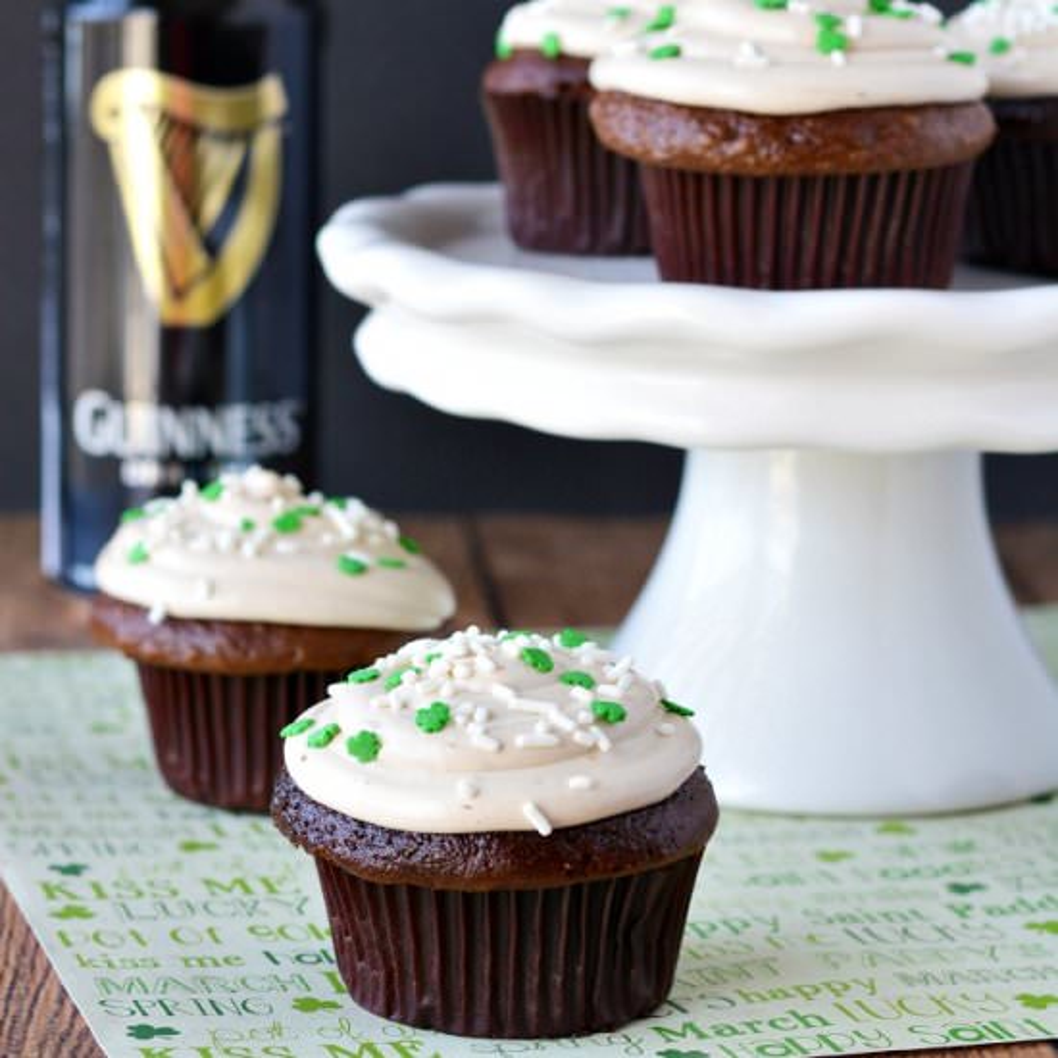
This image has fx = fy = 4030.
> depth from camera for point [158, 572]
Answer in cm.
Point [158, 572] sits about 78.7 cm away.
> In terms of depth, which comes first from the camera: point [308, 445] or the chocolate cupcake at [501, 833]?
The chocolate cupcake at [501, 833].
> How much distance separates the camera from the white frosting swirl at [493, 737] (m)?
Roughly 0.665 m.
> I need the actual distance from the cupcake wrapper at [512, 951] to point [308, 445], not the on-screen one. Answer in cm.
33.0 cm or so.
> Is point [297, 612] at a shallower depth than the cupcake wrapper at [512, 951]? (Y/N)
N
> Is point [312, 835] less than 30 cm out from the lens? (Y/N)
N
